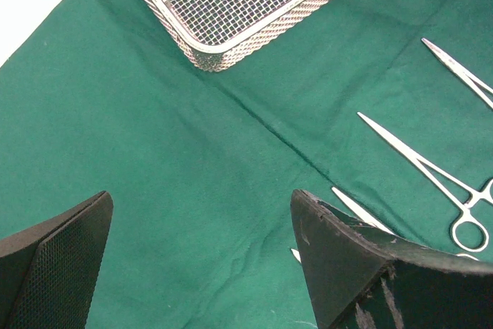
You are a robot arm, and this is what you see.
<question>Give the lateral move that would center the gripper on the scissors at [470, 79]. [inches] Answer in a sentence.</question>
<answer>To be in line with the scissors at [470, 79], the fingertips should slide 9.9 inches right.</answer>
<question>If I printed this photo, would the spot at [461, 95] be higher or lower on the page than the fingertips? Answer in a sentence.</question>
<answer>In the photo, the spot at [461, 95] appears higher than the fingertips.</answer>
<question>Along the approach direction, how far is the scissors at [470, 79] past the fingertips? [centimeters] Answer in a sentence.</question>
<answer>Only counting the approach direction, the scissors at [470, 79] is forward of the fingertip plane by 15.9 centimeters.</answer>
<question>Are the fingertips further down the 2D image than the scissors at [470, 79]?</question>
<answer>Yes.</answer>
